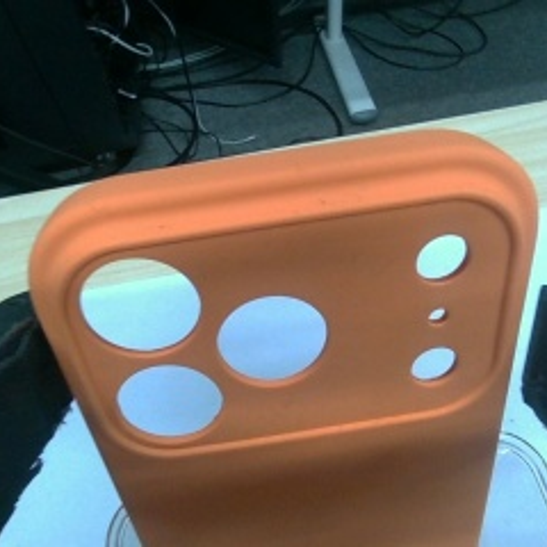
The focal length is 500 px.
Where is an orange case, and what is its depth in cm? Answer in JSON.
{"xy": [340, 459], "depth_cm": 8.8}
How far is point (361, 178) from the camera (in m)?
0.063
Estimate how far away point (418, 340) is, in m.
0.076
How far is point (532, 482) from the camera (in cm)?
17.5
